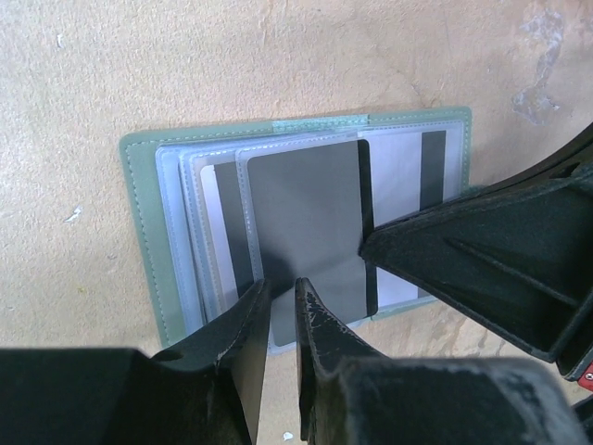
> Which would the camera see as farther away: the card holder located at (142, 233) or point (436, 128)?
point (436, 128)
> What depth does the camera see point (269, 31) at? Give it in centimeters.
14.0 centimeters
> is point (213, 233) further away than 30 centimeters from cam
no
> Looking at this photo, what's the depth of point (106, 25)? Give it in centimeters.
12.1 centimeters
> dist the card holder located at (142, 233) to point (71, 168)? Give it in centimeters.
3.3 centimeters
